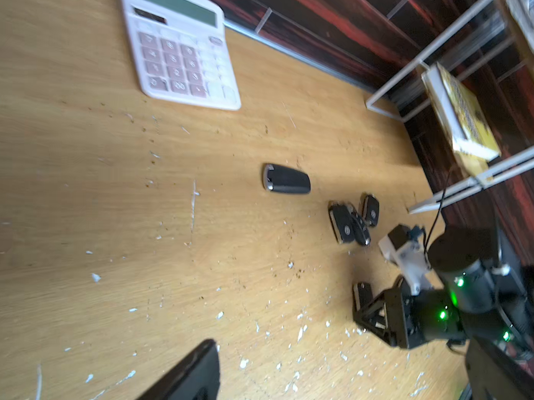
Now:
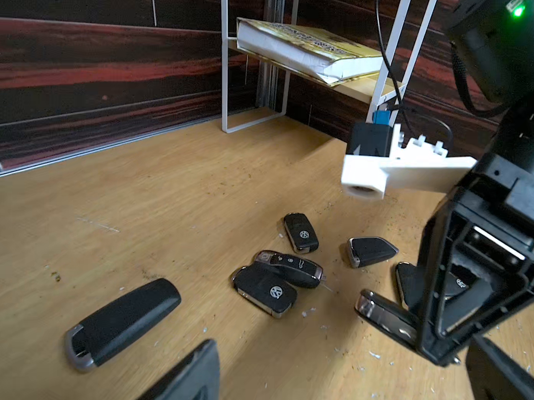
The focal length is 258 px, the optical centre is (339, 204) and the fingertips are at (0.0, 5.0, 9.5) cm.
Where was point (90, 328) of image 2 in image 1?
[276, 172]
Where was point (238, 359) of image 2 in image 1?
[315, 243]
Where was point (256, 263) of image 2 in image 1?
[344, 206]
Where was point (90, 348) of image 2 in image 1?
[272, 181]
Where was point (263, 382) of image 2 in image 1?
[319, 263]
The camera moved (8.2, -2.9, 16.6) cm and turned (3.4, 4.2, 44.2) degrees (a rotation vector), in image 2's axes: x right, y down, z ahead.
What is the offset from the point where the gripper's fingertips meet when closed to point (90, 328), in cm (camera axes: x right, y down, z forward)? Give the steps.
In image 1: (276, 172)
Lens distortion: small
Corrected for the turn = (276, 172) rotated by (-3.4, -4.2, -44.2) degrees = (258, 247)
Shift in x = 258 - 90 = 168 px
Pixels from centre = 258 - 339 = -81 px
Depth = (focal length * move right - pixels from centre * move ahead) / shift = (258 * 8.2 - (-81) * 16.6) / 168 = (2115.6 - (-1344.6)) / 168 = 3460.2 / 168 = 20.6 cm
Right of the camera ≈ -20.0 cm
Down from the camera ≈ 9.3 cm
From the fingertips = (right, down, depth) - fingertips = (-20.0, 9.3, 20.6) - (0.0, 5.0, 9.5) = (-20.0, 4.3, 11.1) cm
Would closing now pinch that exact spot? no
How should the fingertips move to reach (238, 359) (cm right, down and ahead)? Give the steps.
In image 1: (315, 243)
Lens distortion: small
Corrected for the turn = (315, 243) rotated by (-3.4, -4.2, -44.2) degrees = (338, 270)
Shift in x = 338 - 238 = 100 px
Pixels from centre = 338 - 339 = -1 px
Depth = (focal length * move right - pixels from centre * move ahead) / shift = (258 * 8.2 - (-1) * 16.6) / 100 = (2115.6 - (-16.6)) / 100 = 2132.2 / 100 = 21.3 cm
Right of the camera ≈ -8.5 cm
Down from the camera ≈ 12.0 cm
From the fingertips = (right, down, depth) - fingertips = (-8.5, 12.0, 21.3) - (0.0, 5.0, 9.5) = (-8.5, 7.0, 11.8) cm
Would closing now pinch that exact spot? no
